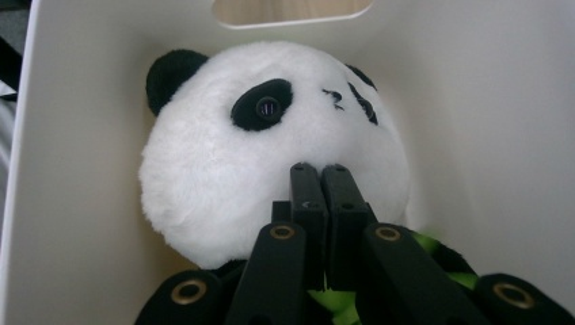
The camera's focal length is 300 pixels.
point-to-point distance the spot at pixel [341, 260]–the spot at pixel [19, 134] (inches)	4.3
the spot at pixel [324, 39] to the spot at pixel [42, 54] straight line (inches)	5.6
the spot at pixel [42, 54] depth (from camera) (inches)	4.1
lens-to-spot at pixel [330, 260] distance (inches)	3.1
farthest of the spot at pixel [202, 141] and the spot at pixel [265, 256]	spot at pixel [202, 141]
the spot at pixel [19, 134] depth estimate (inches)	3.8
